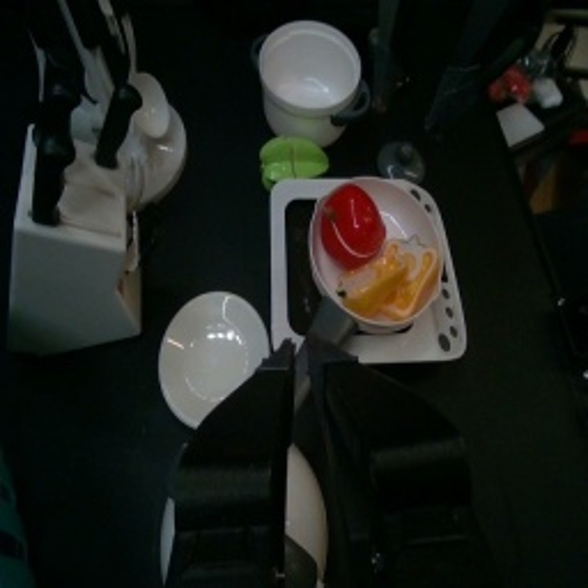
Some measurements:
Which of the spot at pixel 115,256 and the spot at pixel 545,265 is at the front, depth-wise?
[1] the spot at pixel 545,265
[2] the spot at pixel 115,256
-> [2]
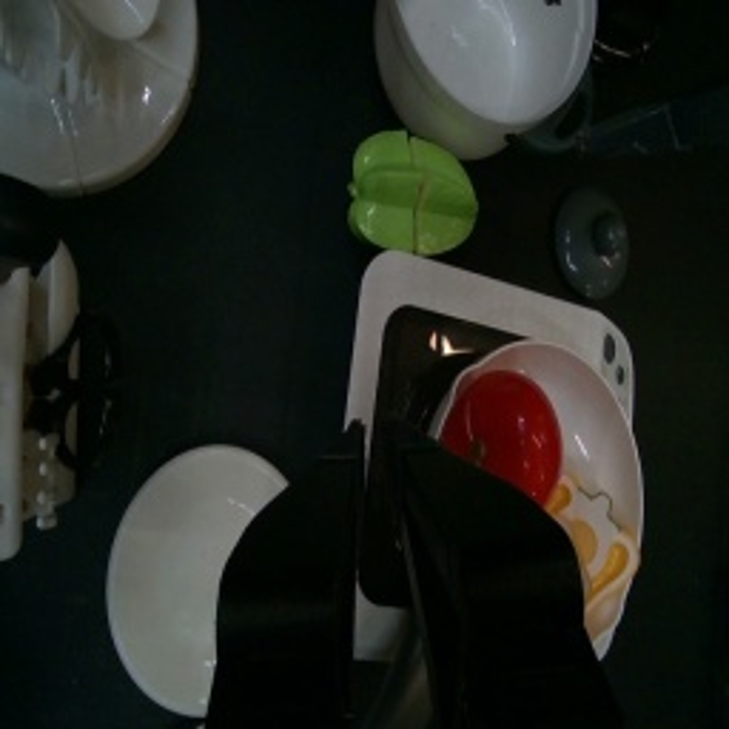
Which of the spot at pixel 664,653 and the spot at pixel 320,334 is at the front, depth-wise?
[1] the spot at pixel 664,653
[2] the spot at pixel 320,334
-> [2]
